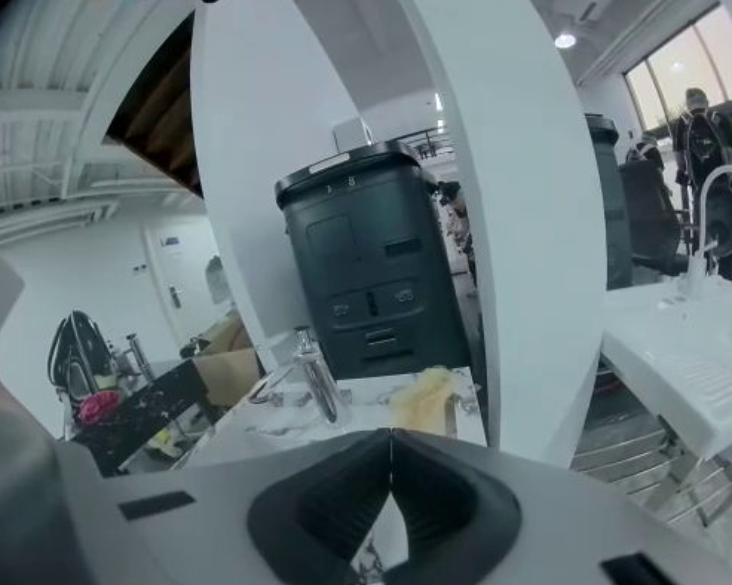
Question: What's the camera depth reading for the spot at (567,253)?
Answer: 267 millimetres

Question: Report the depth value at the spot at (458,316).
Answer: 757 millimetres

Question: How far is it from the spot at (413,168) over to the spot at (567,253)?
Answer: 541 millimetres

Question: From this vantage point, how far off is the spot at (198,309)?
Answer: 2951 millimetres

Question: Range to the spot at (413,168)?
Answer: 665 millimetres

Question: Can you tell how far the spot at (196,201) is from the camera?
Answer: 3090 millimetres

